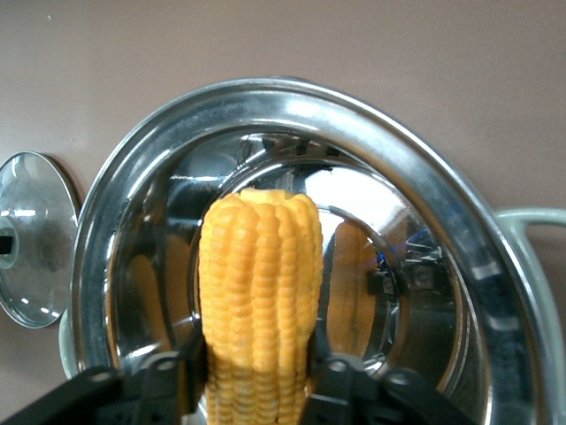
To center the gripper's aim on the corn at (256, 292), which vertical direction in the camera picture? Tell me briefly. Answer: Looks like up.
